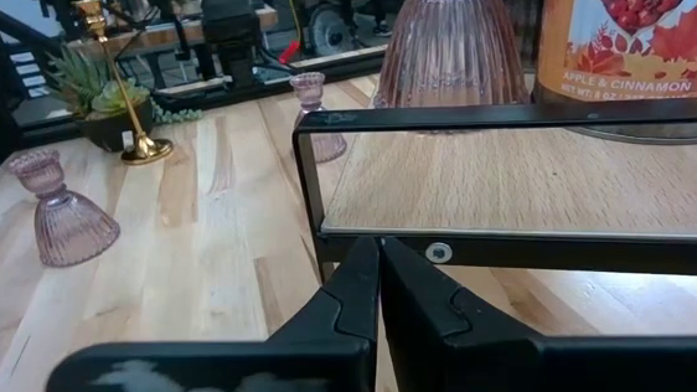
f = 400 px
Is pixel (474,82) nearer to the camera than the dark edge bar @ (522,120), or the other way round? I'd say the dark edge bar @ (522,120).
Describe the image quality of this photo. The photo is well lit but slightly soft, with fine details a little smeared.
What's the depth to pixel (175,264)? Depth: 34.1 cm.
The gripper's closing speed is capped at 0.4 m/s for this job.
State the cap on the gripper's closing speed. 0.4 m/s
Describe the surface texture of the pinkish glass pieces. They have vertical ribs running along the glass.
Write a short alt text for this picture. A black gripper reaches toward a black-framed stand on a wooden surface with pink glassware, a plant and a labelled container.
